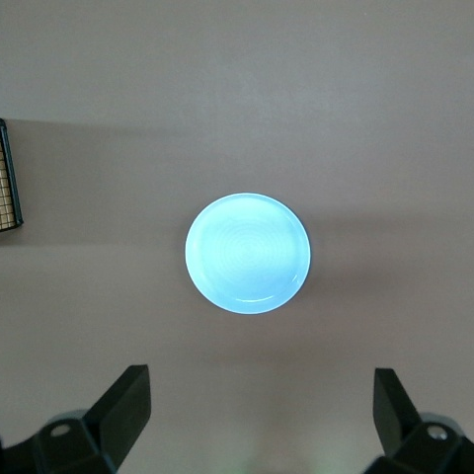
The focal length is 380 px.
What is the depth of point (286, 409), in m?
0.64
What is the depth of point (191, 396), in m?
0.64
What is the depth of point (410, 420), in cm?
11.4
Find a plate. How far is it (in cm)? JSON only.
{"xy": [247, 246], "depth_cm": 58.4}
